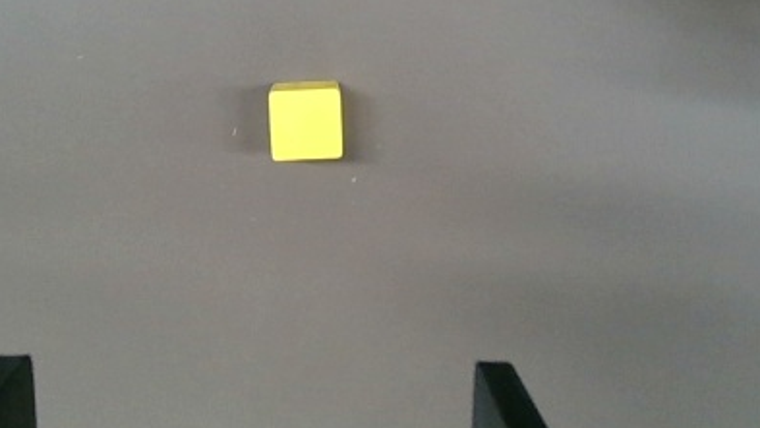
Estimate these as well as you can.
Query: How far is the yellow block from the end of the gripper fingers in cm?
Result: 36.2 cm
